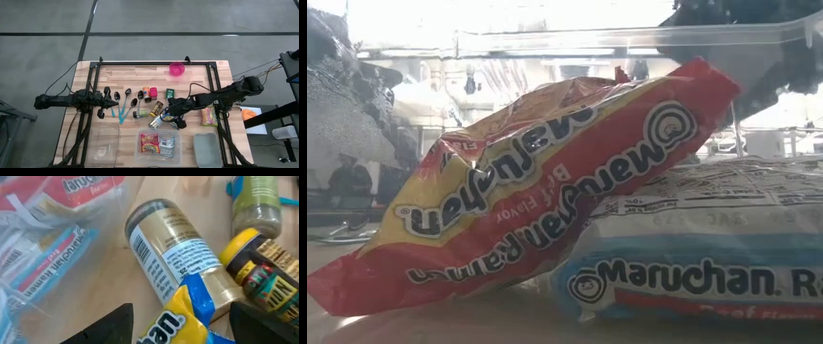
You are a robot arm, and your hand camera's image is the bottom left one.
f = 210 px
**Question:** What forward advance puts the fingertips level with the pale spice jar at <255, 195>? Give it in centimetres. Answer in a sentence.
**Answer:** The approach depth from the fingertips to the pale spice jar at <255, 195> is about 12.6 centimeters.

**Question:** What forward advance puts the fingertips level with the gold can at <174, 253>? Give it in centimetres. Answer in a sentence.
**Answer:** The approach depth from the fingertips to the gold can at <174, 253> is about 6.3 centimeters.

**Question:** What forward advance puts the fingertips level with the yellow lid at <239, 245>? Give it in centimetres. Answer in a sentence.
**Answer:** The approach depth from the fingertips to the yellow lid at <239, 245> is about 8.6 centimeters.

**Question:** Relative to where the hand is now, is the yellow lid at <239, 245> left or right? Answer in a sentence.
**Answer:** Compared with the jaws, the yellow lid at <239, 245> is off to the right.

